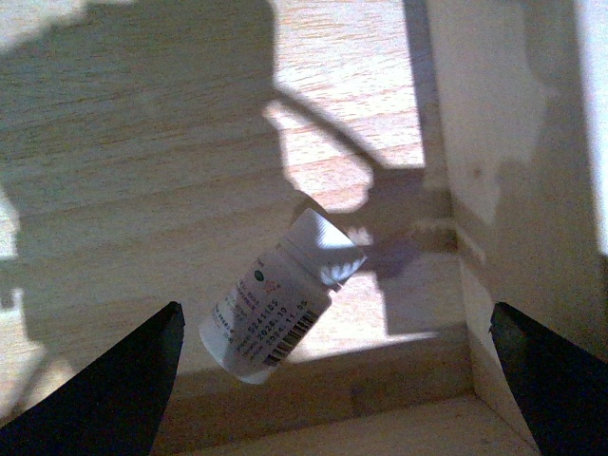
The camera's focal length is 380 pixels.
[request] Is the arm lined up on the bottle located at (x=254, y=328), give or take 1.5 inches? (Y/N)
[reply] Y
